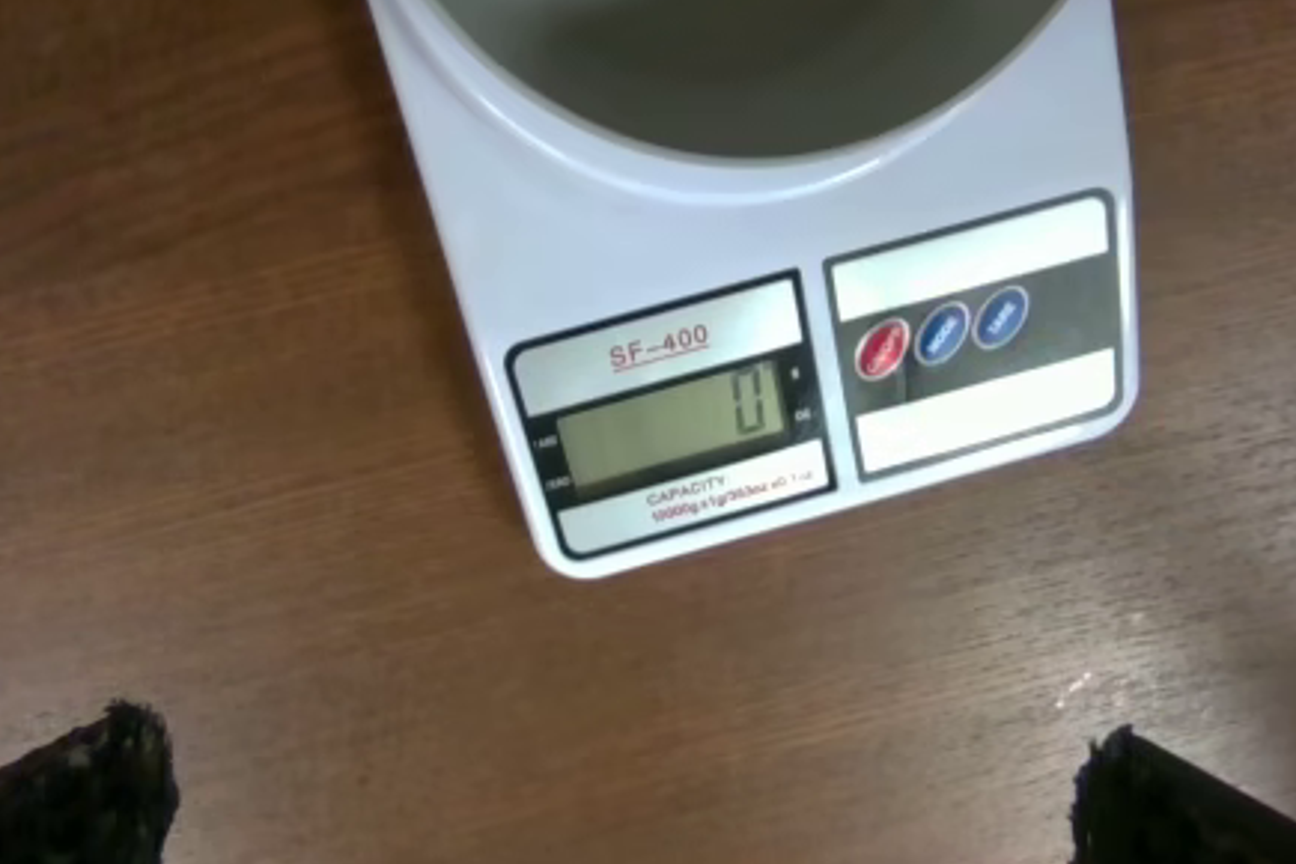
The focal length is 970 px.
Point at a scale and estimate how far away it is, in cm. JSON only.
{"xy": [460, 254], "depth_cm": 20.6}
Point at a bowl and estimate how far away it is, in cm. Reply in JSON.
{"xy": [728, 49], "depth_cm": 18.2}
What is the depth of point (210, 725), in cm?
25.1
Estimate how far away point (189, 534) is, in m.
0.239
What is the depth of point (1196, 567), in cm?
26.8
